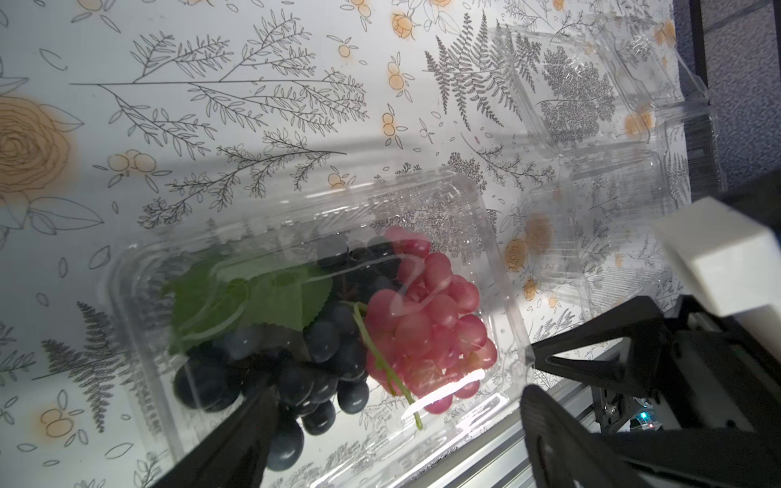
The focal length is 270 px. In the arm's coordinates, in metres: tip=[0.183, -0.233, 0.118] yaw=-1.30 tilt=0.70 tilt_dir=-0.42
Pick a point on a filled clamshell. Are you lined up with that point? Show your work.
Filled clamshell: pixel (502, 296)
Where the gripper would land if lowered vertically: (322, 328)
Gap right in the picture ≈ 0.171 m
Gap up in the picture ≈ 0.010 m
Picture right, in the arm's axes = (cos(yaw), sin(yaw)) = (cos(-1.30), sin(-1.30)) = (0.267, -0.964)
Picture up, in the arm's axes = (-sin(yaw), cos(yaw)) = (0.964, 0.267)
Move = gap right · picture right + gap up · picture up = 0.171 · (0.267, -0.964) + 0.010 · (0.964, 0.267) = (0.055, -0.162) m
Goal = tip + move = (0.183, -0.233) + (0.055, -0.162) = (0.238, -0.395) m
Distance to move = √(0.055² + (-0.162)²) = 0.171 m
Lined up (within 0.02 m)? 0.171 ≥ 0.02, so no
